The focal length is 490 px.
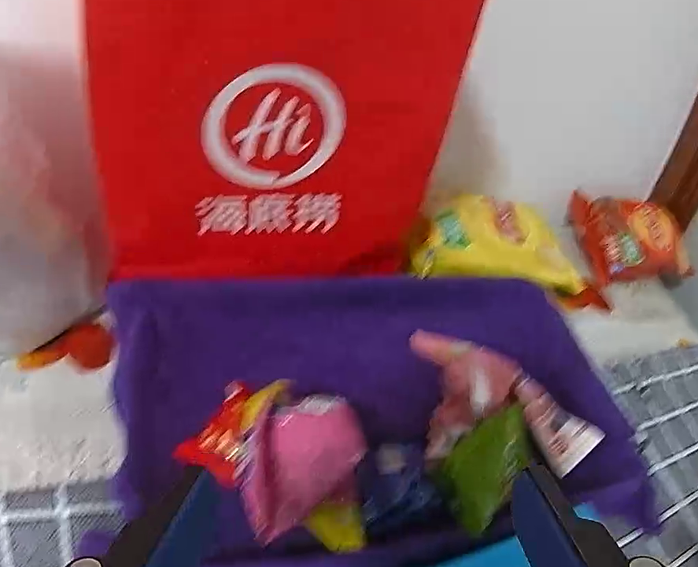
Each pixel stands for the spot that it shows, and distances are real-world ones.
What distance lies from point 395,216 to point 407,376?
0.117 m

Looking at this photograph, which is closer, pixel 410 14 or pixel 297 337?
pixel 410 14

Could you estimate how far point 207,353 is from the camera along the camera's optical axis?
32.5cm

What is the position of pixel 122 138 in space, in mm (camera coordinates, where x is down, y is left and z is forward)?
(-90, 134, 259)

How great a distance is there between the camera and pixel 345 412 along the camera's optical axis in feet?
0.800

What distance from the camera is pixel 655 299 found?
1.665 ft

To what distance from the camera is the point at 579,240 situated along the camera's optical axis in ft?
1.829

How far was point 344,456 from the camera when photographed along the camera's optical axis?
224mm

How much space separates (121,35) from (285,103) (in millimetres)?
106

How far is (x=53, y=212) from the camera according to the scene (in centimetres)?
28.8

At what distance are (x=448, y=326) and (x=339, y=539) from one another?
0.674 feet

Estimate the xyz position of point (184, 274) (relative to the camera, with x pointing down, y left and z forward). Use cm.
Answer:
(-0.9, 12.0, 34.0)

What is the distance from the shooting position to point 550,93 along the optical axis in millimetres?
462

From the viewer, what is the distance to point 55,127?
1.083ft

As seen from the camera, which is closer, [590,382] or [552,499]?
[552,499]

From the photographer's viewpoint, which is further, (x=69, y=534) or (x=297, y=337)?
(x=297, y=337)

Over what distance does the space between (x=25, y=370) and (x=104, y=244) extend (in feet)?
0.386

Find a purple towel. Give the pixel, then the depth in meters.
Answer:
(341, 335), 0.364 meters
